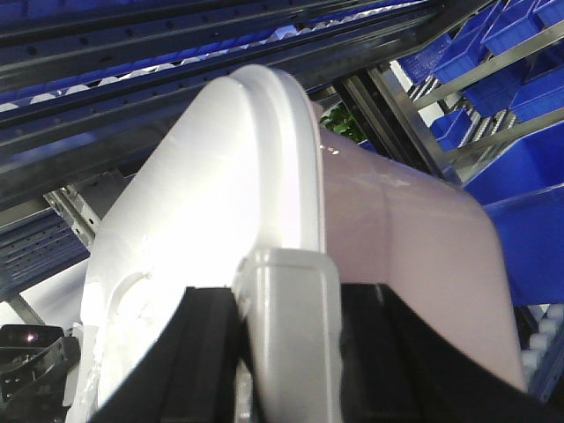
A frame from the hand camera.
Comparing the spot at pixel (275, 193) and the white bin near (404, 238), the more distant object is the white bin near (404, 238).
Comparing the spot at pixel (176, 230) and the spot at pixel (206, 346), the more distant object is the spot at pixel (176, 230).
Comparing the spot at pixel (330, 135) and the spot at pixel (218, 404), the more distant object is the spot at pixel (330, 135).
